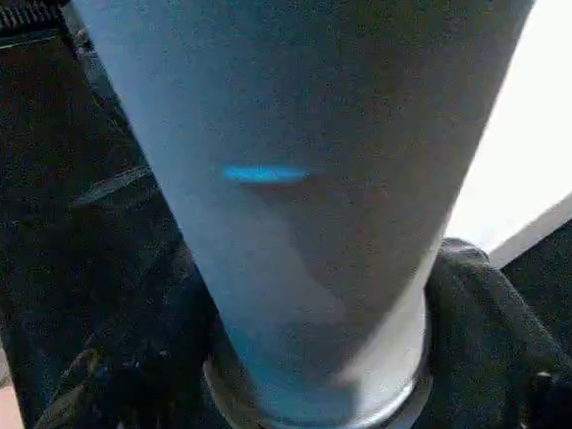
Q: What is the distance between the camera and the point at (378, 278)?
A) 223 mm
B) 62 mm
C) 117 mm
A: B
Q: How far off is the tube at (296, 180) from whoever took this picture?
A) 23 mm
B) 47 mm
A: B
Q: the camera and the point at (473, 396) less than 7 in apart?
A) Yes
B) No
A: A
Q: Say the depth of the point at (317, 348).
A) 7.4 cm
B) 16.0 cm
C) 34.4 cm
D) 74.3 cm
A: A
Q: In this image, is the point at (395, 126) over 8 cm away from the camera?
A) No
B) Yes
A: A
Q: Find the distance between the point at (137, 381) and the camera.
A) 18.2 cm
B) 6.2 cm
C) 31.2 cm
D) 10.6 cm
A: B
